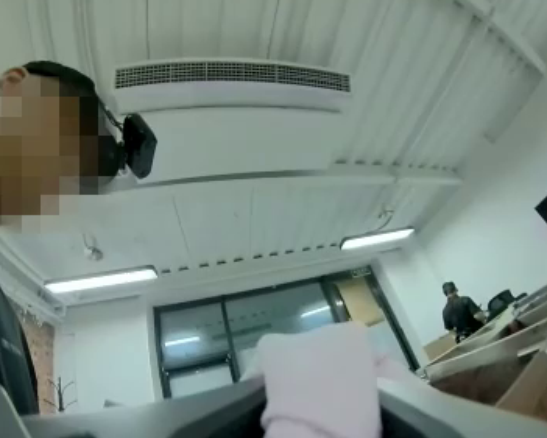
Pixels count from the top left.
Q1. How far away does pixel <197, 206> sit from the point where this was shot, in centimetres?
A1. 237.0 centimetres

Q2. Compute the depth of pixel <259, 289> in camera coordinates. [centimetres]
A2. 355.5 centimetres

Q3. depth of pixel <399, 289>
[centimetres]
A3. 328.7 centimetres

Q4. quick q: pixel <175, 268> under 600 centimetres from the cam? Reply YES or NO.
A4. YES

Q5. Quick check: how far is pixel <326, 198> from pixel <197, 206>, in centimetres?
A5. 142.8 centimetres

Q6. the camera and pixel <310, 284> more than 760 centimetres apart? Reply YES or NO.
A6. NO

